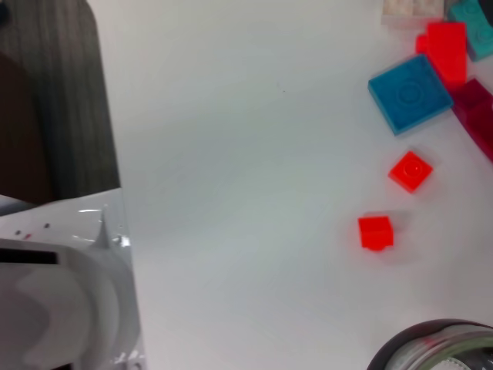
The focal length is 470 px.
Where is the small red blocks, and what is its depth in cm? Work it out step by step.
Pixel: (376, 232)
Edge pixels: (375, 216), (377, 250)
Size in the image = sqrt((377 - 375)^2 + (250 - 216)^2) = 34 px
Actual size ≈ 1.8 cm
Depth = focal length * actual size / size in the image = 470 * 1.8 / 34 = 24.9 cm
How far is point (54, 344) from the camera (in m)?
0.586
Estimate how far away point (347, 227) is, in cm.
24.5
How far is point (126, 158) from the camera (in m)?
0.271
